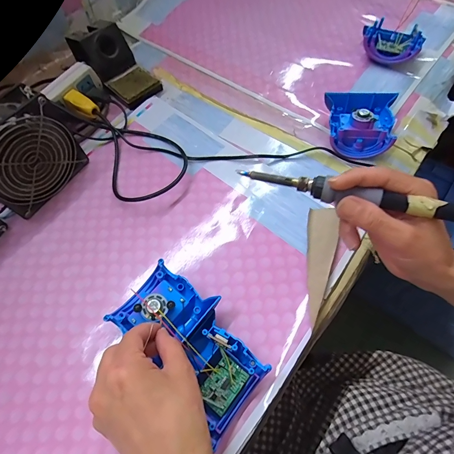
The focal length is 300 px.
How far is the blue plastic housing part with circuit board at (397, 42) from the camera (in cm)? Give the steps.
Opposite edges: (362, 41), (425, 41)
Actual size ≈ 9.7 cm
Size in the image = 425 - 362 = 63 px
Depth = focal length * actual size / size in the image = 300 * 9.7 / 63 = 46.2 cm
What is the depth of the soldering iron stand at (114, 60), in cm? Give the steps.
Opposite edges: (88, 26), (144, 101)
Actual size ≈ 15.2 cm
Size in the image = sqrt((144 - 88)^2 + (101 - 26)^2) = 94 px
Depth = focal length * actual size / size in the image = 300 * 15.2 / 94 = 48.5 cm
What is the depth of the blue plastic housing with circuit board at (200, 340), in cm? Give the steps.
Opposite edges: (141, 286), (241, 405)
Actual size ≈ 15.3 cm
Size in the image = sqrt((241 - 141)^2 + (405 - 286)^2) = 155 px
Depth = focal length * actual size / size in the image = 300 * 15.3 / 155 = 29.6 cm
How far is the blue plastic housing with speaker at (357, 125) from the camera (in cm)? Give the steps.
Opposite edges: (324, 96), (398, 96)
Actual size ≈ 10.2 cm
Size in the image = 398 - 324 = 74 px
Depth = focal length * actual size / size in the image = 300 * 10.2 / 74 = 41.4 cm
